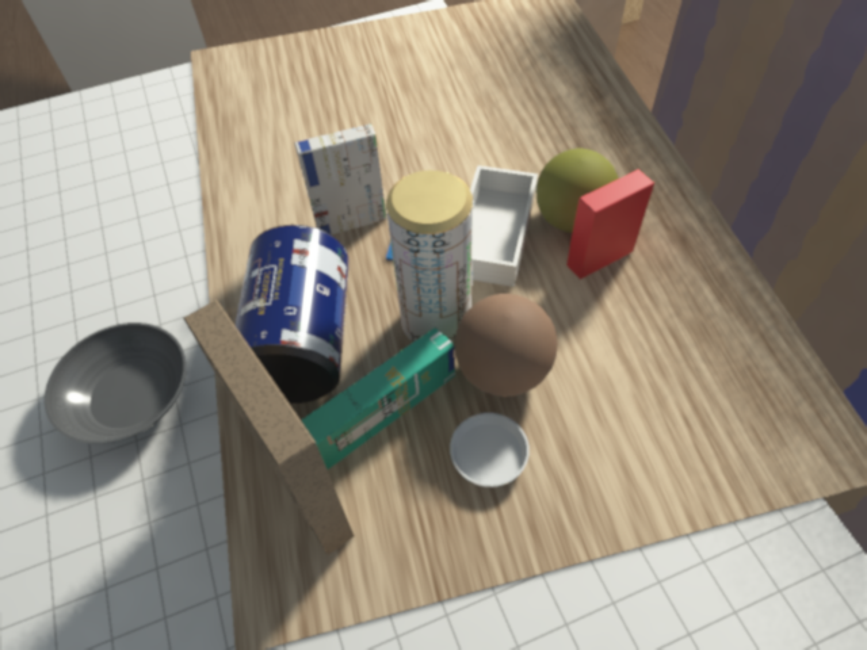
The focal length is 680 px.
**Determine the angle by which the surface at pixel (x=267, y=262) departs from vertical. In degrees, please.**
70 deg

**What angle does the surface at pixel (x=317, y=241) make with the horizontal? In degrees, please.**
33 deg

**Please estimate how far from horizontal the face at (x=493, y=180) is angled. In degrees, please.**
90 deg

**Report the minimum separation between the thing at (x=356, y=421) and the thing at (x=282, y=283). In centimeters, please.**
1.4 cm

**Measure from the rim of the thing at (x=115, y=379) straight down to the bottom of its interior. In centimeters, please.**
2.1 cm

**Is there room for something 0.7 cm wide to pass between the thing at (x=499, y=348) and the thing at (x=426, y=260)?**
Nope

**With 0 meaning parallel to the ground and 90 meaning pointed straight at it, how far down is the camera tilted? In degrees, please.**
55 deg

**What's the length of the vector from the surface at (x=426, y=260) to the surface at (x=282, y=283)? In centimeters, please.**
10.2 cm

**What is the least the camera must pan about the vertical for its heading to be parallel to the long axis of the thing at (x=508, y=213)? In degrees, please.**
17 deg

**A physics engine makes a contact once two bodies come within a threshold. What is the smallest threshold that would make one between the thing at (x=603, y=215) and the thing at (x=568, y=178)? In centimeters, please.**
0.4 cm

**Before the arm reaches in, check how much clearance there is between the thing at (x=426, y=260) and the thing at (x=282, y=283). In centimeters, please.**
3.8 cm

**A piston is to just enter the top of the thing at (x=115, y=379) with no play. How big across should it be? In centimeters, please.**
9.3 cm

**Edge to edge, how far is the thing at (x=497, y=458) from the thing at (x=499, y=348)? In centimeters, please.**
1.2 cm

